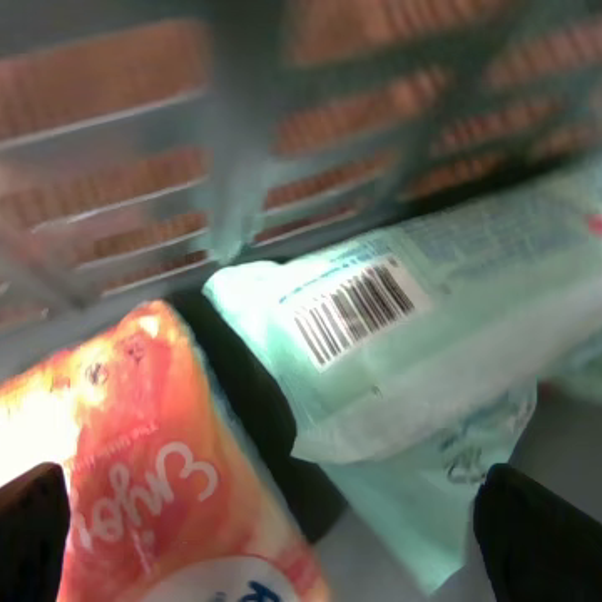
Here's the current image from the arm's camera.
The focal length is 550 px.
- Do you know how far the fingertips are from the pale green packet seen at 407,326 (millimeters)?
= 43
